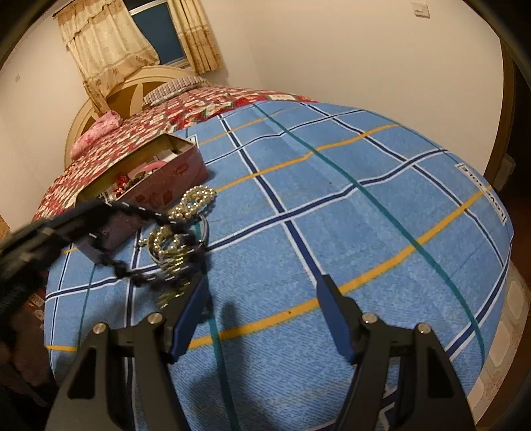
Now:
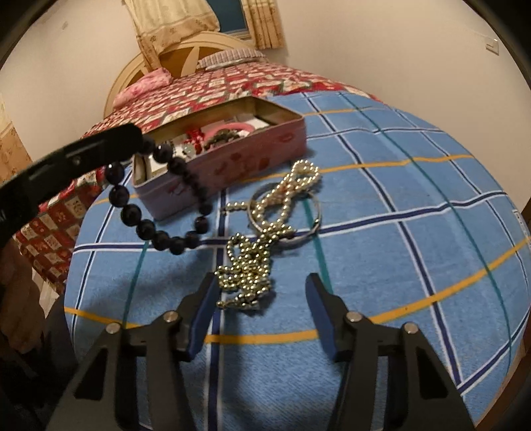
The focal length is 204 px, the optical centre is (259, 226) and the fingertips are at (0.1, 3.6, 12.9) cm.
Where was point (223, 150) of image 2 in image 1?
[128, 196]
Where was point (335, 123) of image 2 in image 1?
[240, 138]
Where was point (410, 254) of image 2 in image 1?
[297, 253]
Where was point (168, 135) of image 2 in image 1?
[103, 186]
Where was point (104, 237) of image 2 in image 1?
[63, 284]
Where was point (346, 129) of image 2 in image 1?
[250, 140]
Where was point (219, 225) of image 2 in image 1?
[134, 259]
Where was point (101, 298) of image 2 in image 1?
[66, 333]
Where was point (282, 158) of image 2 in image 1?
[184, 188]
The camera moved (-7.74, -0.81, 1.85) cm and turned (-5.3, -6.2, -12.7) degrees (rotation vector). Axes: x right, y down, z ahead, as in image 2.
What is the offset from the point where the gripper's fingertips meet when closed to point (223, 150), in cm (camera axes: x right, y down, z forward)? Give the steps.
In image 1: (128, 196)
Lens distortion: too large to triangulate
Depth: about 17.9 cm
Right of the camera: about -3.3 cm
Down from the camera: about -7.1 cm
From the fingertips = (right, down, depth) - fingertips = (-3.3, -7.1, 17.9) - (0.1, 3.6, 12.9) = (-3.4, -10.7, 5.0) cm
If I closed now, would that point be between the fingertips? no
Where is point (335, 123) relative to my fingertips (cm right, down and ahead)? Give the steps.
In image 1: (240, 138)
Lens distortion: too large to triangulate
Depth: about 26.4 cm
Right of the camera: about 11.6 cm
Down from the camera: about -15.7 cm
From the fingertips = (right, down, depth) - fingertips = (11.6, -15.7, 26.4) - (0.1, 3.6, 12.9) = (11.5, -19.3, 13.5) cm
If I closed now, would that point be between the fingertips? no
